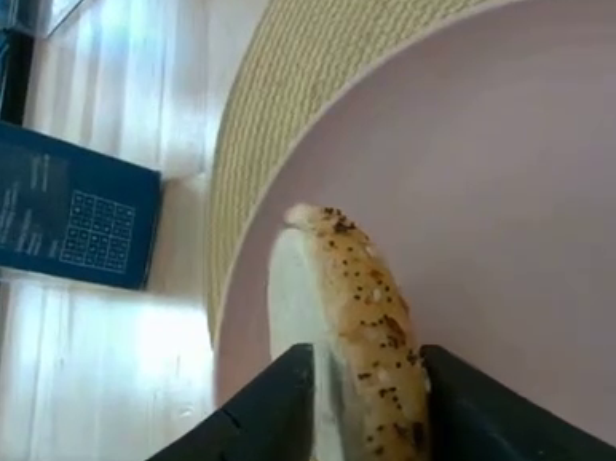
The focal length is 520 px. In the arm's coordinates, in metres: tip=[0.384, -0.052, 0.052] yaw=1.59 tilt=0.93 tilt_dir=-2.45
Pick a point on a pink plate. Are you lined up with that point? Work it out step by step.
Pink plate: pixel (610, 227)
Spot straight below the gripper: (373, 368)
Error right in the image ≈ 0.040 m
Error up in the image ≈ 0.038 m
Image right, in the arm's axes = (cos(yaw), sin(yaw)) = (cos(1.59), sin(1.59)) = (-0.019, 1.000)
Image up, in the arm's axes = (-sin(yaw), cos(yaw)) = (-1.000, -0.019)
Move = error right × image right + error up × image up = 0.040 × (-0.019, 1.000) + 0.038 × (-1.000, -0.019) = (-0.039, 0.039) m
Goal = tip + move = (0.384, -0.052) + (-0.039, 0.039) = (0.345, -0.013) m
Distance to move = √((-0.039)² + 0.039²) = 0.055 m
Lined up (within 0.02 m)? 0.055 ≥ 0.02, so no
